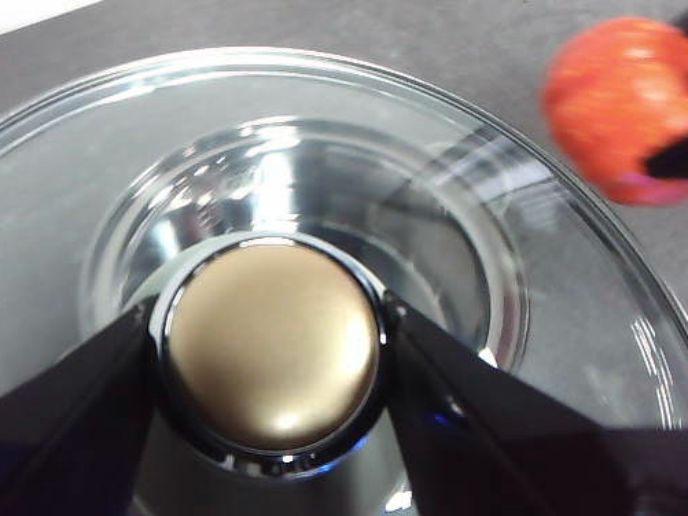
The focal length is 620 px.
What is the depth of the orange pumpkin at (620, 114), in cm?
27.1
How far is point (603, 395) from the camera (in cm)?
18.0
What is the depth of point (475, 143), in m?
0.20
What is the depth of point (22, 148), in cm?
19.2
